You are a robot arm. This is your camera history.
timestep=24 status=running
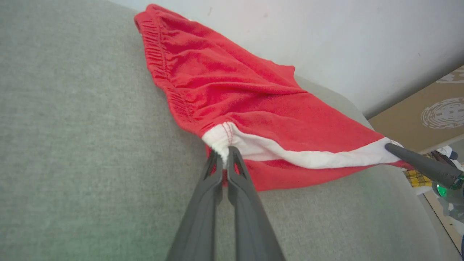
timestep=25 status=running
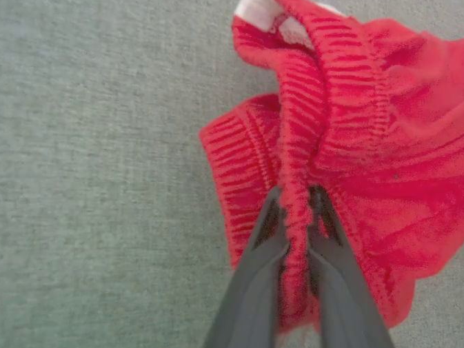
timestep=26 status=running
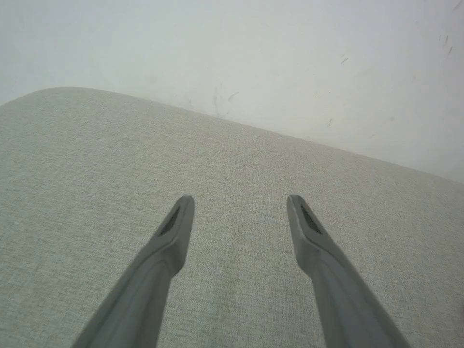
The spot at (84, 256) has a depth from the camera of 183 mm.
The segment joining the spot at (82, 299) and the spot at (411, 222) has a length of 321 mm.
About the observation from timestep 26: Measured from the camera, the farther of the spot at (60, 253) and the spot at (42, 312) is the spot at (60, 253).
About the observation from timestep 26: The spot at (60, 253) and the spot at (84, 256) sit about 18 mm from each other.
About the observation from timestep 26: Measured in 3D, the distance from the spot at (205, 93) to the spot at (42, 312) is 467 mm.
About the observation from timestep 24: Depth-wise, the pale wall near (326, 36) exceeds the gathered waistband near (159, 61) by 342 mm.
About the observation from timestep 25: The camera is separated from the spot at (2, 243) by 108 mm.
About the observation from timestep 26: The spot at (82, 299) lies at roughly 162 mm from the camera.
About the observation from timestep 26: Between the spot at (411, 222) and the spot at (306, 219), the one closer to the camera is the spot at (306, 219).
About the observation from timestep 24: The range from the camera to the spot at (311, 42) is 517 mm.
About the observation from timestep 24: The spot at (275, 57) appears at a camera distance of 536 mm.
